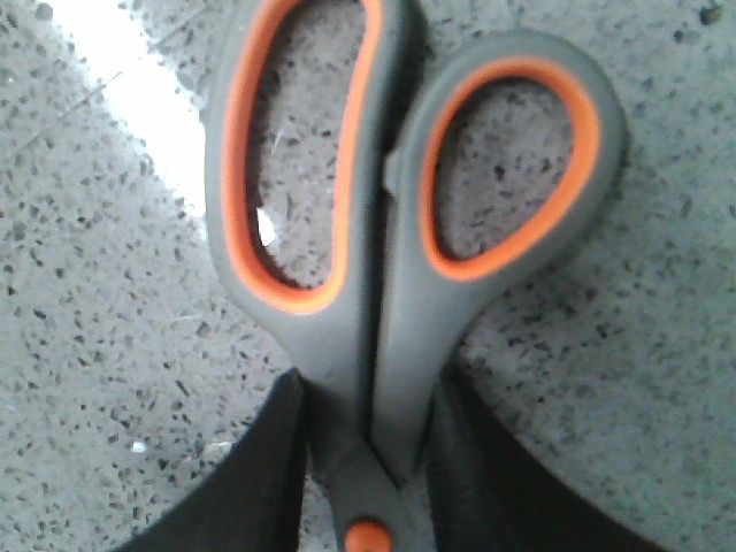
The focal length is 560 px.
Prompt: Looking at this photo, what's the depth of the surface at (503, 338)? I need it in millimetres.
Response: 125 mm

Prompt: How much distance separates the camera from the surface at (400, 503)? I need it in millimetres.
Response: 118 mm

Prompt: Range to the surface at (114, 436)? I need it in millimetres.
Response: 129 mm

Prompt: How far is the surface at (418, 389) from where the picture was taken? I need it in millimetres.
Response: 116 mm

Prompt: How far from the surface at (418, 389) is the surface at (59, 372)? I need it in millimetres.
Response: 80 mm

